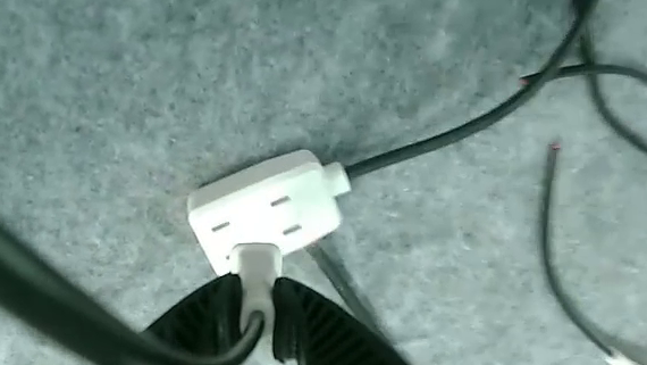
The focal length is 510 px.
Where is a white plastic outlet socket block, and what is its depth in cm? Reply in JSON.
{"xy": [277, 202], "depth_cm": 17.2}
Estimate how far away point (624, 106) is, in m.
0.21
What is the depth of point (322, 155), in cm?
18.9
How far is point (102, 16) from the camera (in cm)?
15.9
